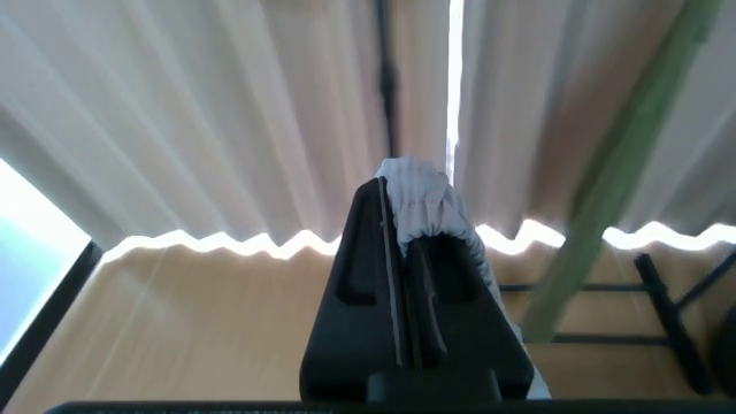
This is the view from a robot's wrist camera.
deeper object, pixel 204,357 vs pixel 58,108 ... pixel 204,357
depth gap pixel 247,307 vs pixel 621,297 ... 23.2 cm
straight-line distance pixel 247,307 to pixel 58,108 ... 84.0 cm
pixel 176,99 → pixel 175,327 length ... 85.8 cm
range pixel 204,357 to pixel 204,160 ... 68.0 cm
